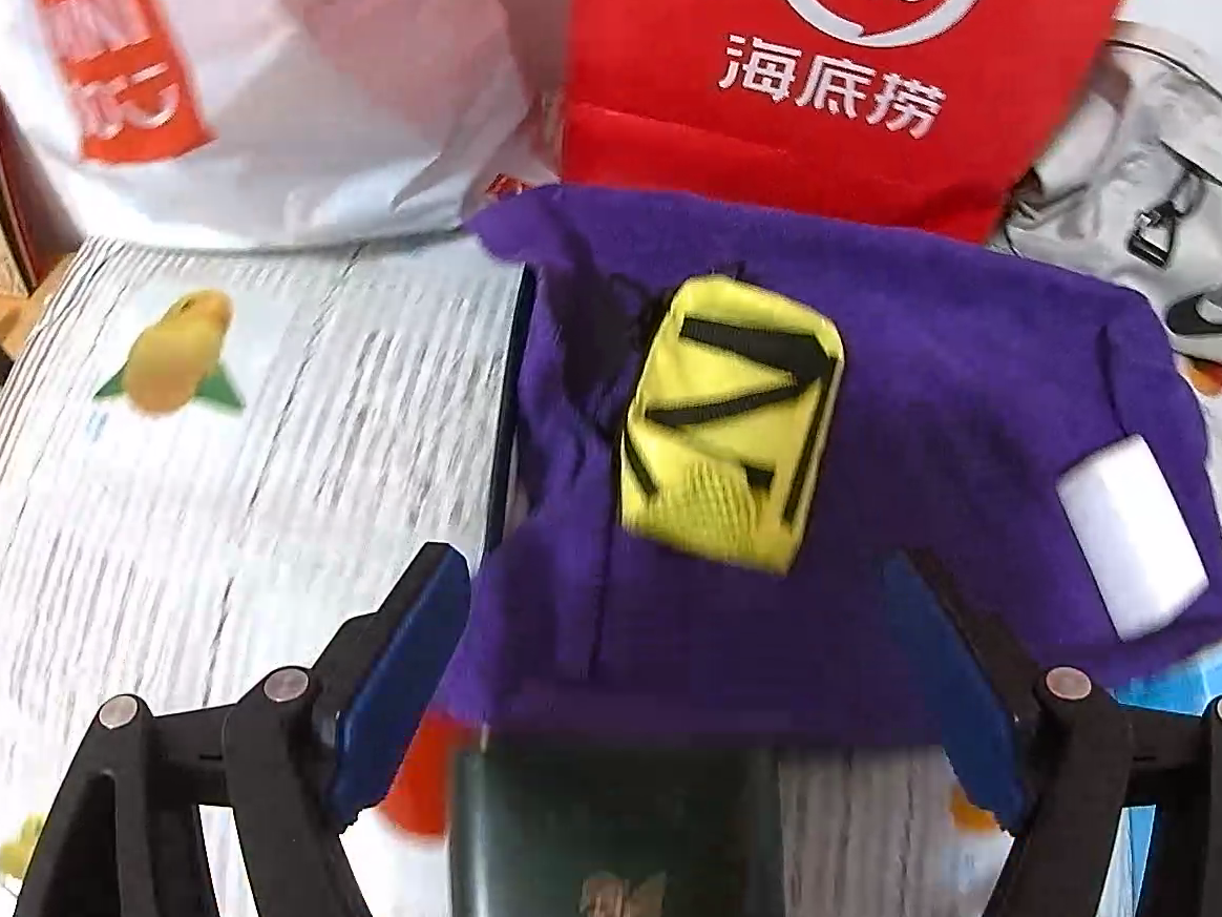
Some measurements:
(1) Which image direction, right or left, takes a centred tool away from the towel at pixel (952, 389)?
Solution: left
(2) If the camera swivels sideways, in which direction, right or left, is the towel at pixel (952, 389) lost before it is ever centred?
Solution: left
